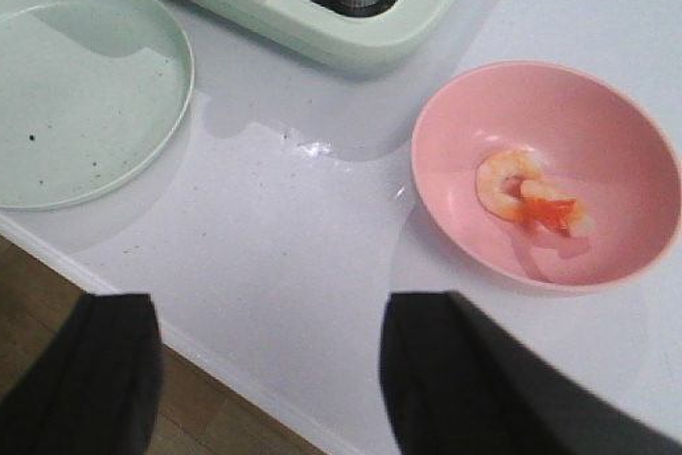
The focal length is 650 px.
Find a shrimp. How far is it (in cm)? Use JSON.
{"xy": [501, 173], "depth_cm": 37.7}
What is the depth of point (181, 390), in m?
1.085
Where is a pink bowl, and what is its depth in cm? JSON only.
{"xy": [607, 154], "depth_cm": 36.4}
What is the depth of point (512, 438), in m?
0.078
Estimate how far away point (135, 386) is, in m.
0.091
